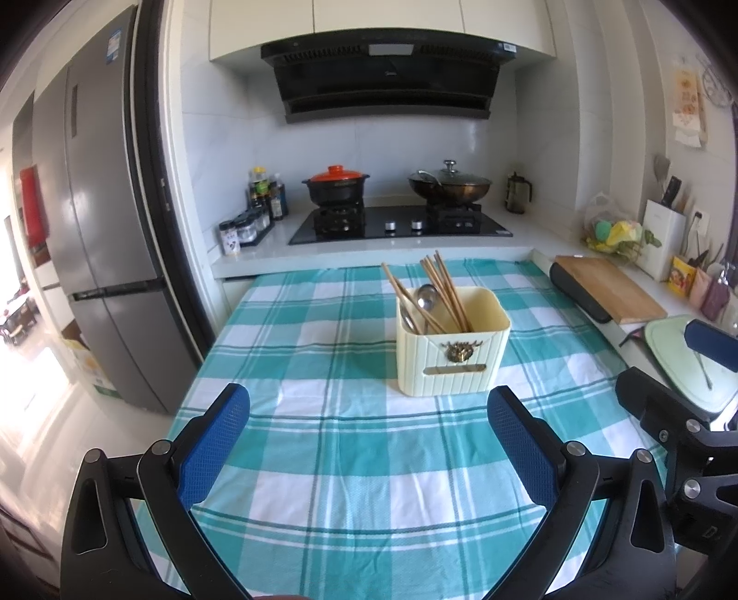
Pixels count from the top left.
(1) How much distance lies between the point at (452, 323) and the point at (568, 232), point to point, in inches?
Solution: 31.1
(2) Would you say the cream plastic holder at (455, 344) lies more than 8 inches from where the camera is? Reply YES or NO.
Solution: YES.
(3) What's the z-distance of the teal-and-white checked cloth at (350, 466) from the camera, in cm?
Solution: 33.4
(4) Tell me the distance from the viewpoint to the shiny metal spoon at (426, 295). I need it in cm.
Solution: 45.9
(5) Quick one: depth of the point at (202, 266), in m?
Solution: 0.769
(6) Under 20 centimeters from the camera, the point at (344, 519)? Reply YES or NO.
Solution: NO.
